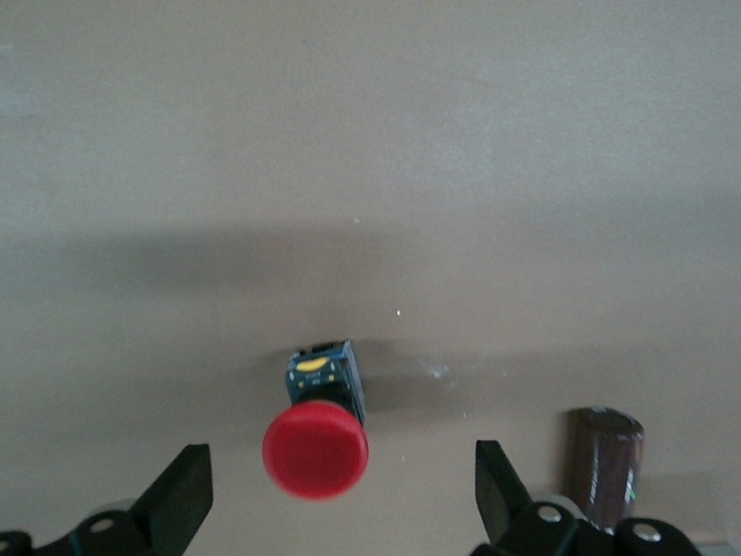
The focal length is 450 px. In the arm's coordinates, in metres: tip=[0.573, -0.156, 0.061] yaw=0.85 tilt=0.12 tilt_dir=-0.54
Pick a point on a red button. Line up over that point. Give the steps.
Red button: at (315, 450)
Spot straight below the gripper: (346, 437)
Gap right in the picture ≈ -0.012 m
Gap up in the picture ≈ -0.004 m
Picture right, in the arm's axes = (cos(yaw), sin(yaw)) = (cos(0.85), sin(0.85)) = (0.660, 0.751)
Picture up, in the arm's axes = (-sin(yaw), cos(yaw)) = (-0.751, 0.660)
Move = gap right × picture right + gap up × picture up = -0.012 × (0.660, 0.751) + (-0.004) × (-0.751, 0.660) = (-0.005, -0.012) m
New position = tip + move = (0.573, -0.156) + (-0.005, -0.012) = (0.568, -0.168) m
Length of the move = √((-0.005)² + (-0.012)²) = 0.013 m
Lined up before moving (within 0.02 m)? 0.013 < 0.02, so yes
